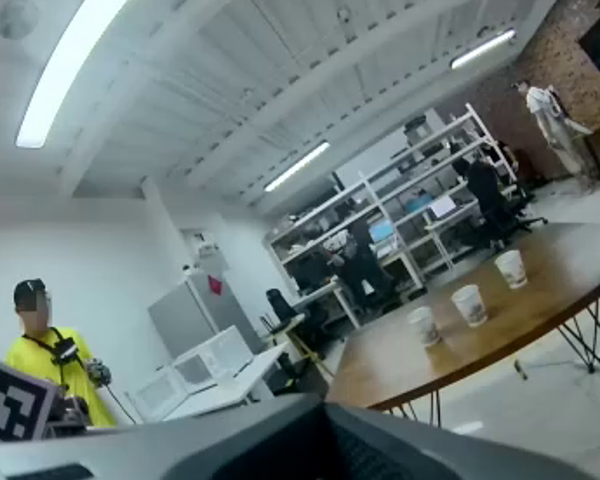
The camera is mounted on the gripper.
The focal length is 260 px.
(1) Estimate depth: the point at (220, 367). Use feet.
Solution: ~4.4 feet
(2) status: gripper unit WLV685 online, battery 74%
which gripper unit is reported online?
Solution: The gripper unit online is WLV685.
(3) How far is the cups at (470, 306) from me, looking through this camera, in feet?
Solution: ~1.8 feet
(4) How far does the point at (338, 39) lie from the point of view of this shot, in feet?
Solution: ~7.7 feet
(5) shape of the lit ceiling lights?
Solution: Long, narrow strips
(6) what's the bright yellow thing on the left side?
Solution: It's a yellow shirt worn by a person in a dark cap.
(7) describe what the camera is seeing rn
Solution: A tilted view of a workshop-style office with a wooden table holding paper cups, white shelving and desks behind it, and a few people around the room.
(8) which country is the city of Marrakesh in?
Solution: Marrakesh is in Morocco.
